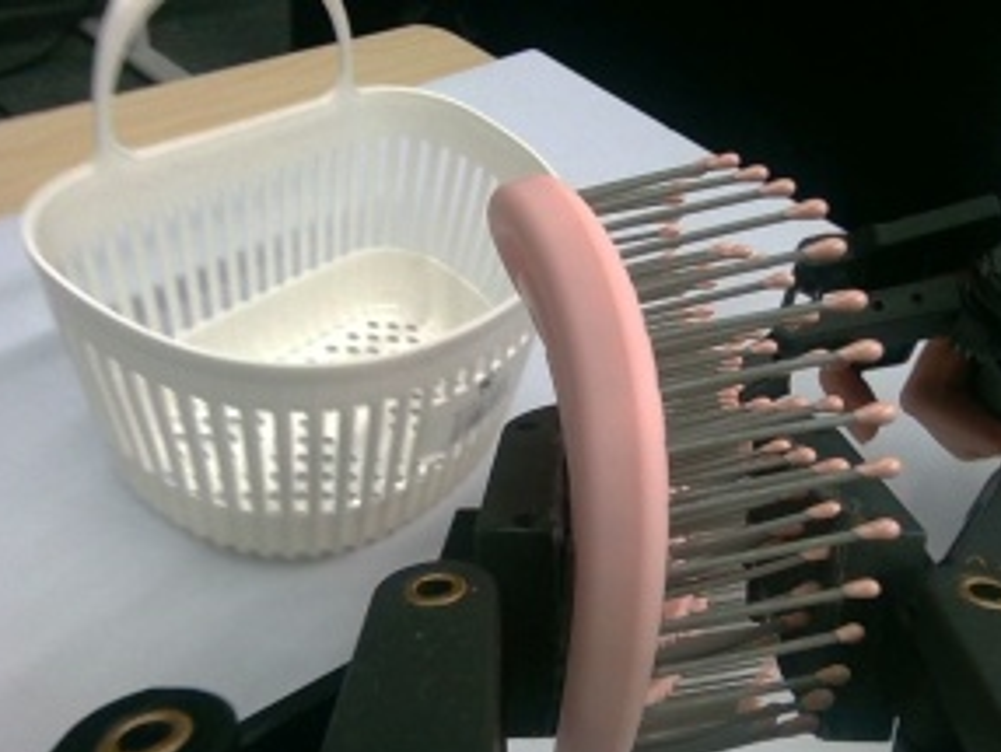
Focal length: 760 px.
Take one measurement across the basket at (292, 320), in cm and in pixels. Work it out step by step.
Physical size ~ 16.4 cm
Edge pixels: (177, 524), (359, 88)
Size in the image = sqrt((359 - 177)**2 + (524 - 88)**2) = 472 px
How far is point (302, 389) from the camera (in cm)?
19.0
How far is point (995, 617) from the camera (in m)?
0.07
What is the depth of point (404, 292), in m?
0.34
